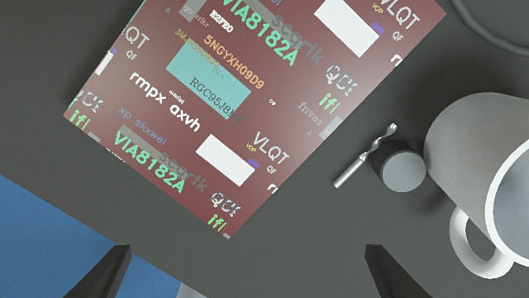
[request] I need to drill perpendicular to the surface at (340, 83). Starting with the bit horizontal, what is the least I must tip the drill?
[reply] 90 deg
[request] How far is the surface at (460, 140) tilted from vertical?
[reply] 2 deg
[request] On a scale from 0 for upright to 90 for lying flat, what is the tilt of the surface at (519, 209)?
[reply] 2 deg
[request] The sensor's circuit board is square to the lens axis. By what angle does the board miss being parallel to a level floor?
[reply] 19 deg
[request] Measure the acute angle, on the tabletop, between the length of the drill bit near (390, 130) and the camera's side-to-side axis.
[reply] 50 deg
